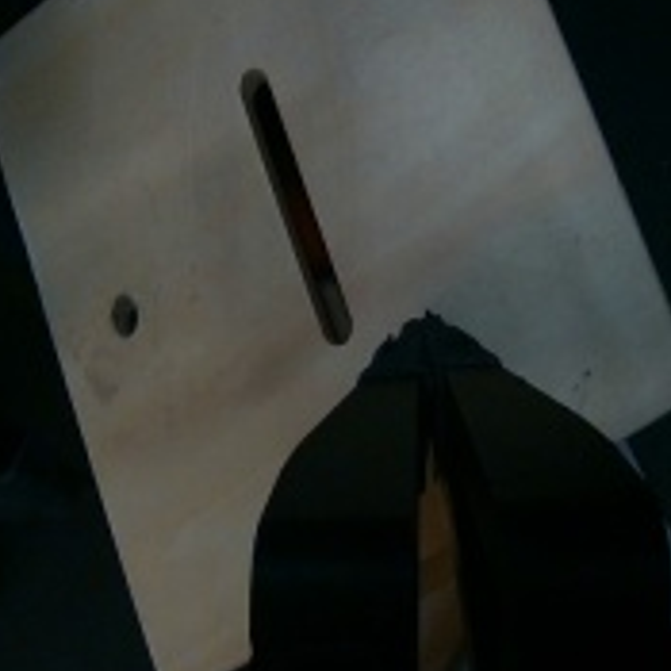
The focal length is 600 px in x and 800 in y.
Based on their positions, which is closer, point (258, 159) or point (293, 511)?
point (293, 511)

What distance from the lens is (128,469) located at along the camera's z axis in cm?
16.3

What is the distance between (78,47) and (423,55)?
0.094 m

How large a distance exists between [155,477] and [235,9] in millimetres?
93

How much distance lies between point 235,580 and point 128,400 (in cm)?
4.4

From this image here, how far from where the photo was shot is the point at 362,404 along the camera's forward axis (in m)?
0.104

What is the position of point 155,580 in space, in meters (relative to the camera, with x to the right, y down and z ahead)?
(-0.045, 0.047, 0.162)

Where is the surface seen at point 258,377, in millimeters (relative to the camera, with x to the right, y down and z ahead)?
(-19, 8, 154)

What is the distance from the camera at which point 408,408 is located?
0.337 feet

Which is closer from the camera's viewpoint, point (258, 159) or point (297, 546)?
point (297, 546)

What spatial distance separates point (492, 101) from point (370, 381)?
2.49 inches

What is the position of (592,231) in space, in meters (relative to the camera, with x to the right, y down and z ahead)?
(0.059, -0.018, 0.133)

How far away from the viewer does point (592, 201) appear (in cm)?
13.3

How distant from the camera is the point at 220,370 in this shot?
15.6 cm

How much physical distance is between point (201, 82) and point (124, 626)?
20.7cm

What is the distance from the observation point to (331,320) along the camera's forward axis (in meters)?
0.152

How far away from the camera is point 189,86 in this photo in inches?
6.23

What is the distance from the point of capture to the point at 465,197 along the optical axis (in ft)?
0.461

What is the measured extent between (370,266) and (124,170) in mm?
69

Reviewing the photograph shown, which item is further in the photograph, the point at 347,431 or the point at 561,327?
the point at 561,327

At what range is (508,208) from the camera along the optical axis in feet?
0.453
